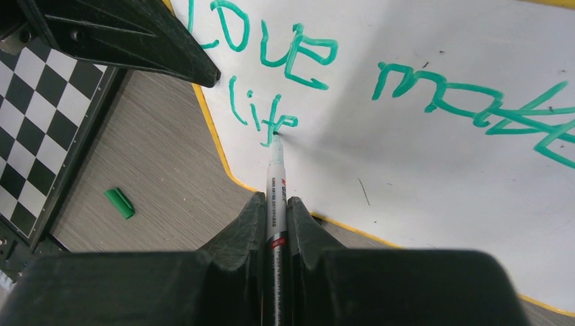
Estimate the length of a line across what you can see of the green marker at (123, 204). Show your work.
True size ≈ 4.1 cm
Edge pixels: (110, 189), (132, 215)
Size in pixels = sqrt((132 - 110)^2 + (215 - 189)^2) = 34 px
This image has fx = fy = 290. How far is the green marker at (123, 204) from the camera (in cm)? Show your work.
Distance = focal length * true size / size in pixels = 290 * 4.1 / 34 = 35.0 cm
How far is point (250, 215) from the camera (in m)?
0.11
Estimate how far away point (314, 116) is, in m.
0.16
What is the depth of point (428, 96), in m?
0.12
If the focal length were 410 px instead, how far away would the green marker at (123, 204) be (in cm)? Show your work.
Distance = focal length * true size / size in pixels = 410 * 4.1 / 34 = 49.4 cm
